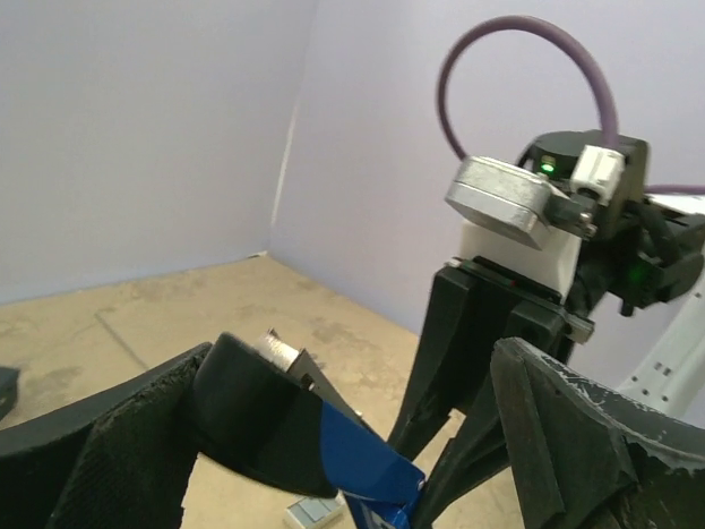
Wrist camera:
Input: the spot at <323, 462> further than 6.6cm from cam
True or false?
Output: true
Input: the spot at <557, 93> further than 50cm from cam
True or false?
Output: true
Input: the spot at <338, 290> further than 170cm from cam
True or false?
Output: false
Input: the spot at <535, 225> further than 10cm from cam
True or false?
Output: true
